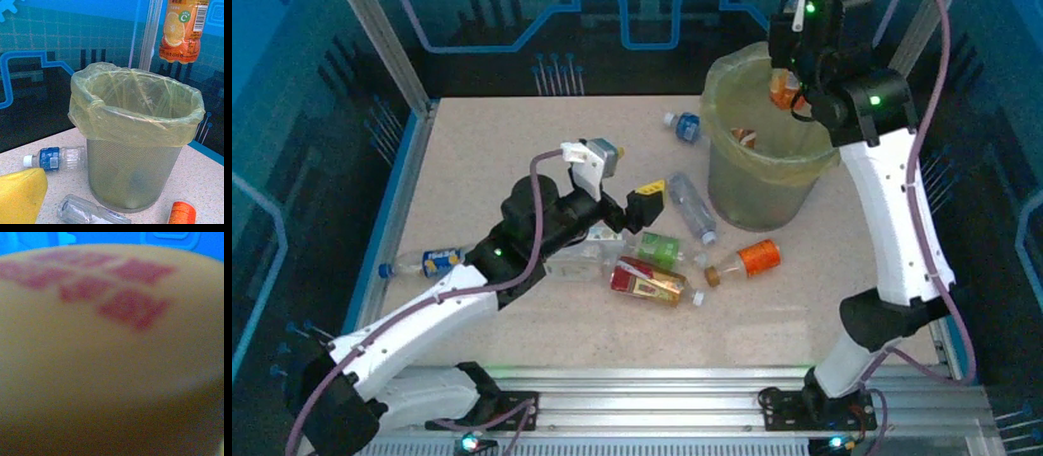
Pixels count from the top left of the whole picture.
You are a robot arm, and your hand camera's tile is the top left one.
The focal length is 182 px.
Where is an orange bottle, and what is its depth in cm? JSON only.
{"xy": [181, 29], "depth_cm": 25.7}
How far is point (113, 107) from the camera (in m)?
0.291
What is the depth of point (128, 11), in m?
0.675
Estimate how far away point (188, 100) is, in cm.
43.4
